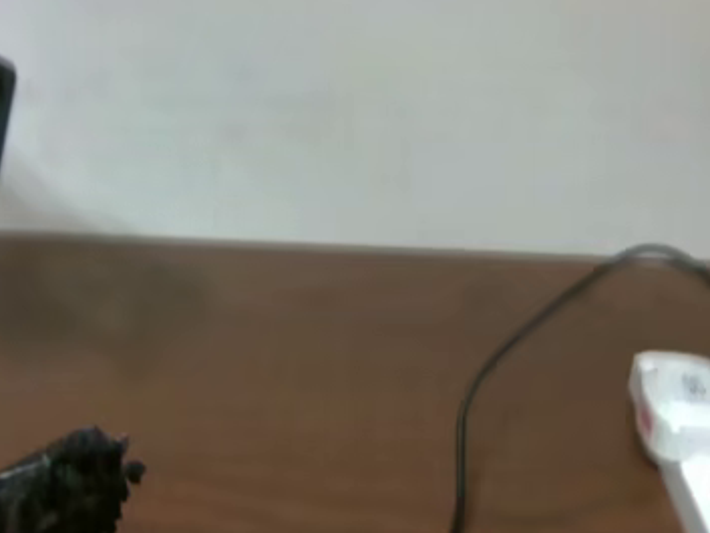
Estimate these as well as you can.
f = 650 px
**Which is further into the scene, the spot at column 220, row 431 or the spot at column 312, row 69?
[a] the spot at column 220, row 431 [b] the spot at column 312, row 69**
[b]

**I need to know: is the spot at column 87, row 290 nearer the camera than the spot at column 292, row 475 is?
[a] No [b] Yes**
[a]

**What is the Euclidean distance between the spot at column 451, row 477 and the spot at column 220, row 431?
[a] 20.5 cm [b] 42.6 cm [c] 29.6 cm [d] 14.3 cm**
[d]

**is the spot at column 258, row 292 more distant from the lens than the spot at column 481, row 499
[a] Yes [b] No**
[a]

